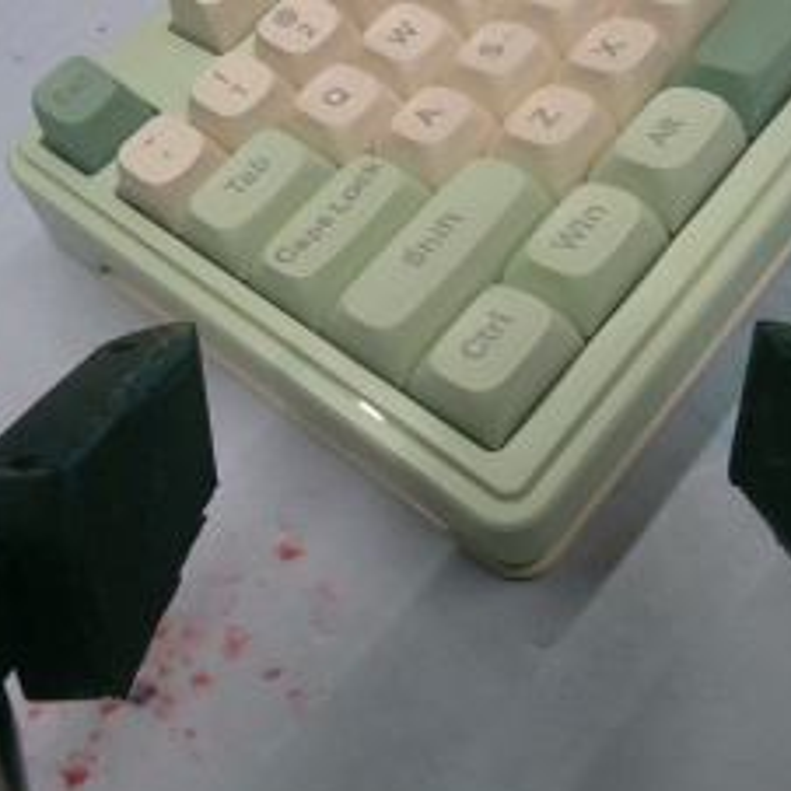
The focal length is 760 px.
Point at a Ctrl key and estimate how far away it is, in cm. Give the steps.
Position in the image: (488, 372)
Opposite edges: (449, 420), (541, 306)
Apparent size = sqrt((541 - 449)^2 + (420 - 306)^2) = 146 px
Actual size: about 2.2 cm
Distance = focal length * actual size / apparent size = 760 * 2.2 / 146 = 11.5 cm
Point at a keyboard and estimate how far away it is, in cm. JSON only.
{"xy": [467, 201], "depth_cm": 12.4}
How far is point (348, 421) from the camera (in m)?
0.120
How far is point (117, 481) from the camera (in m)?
0.080
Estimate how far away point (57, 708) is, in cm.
13.2
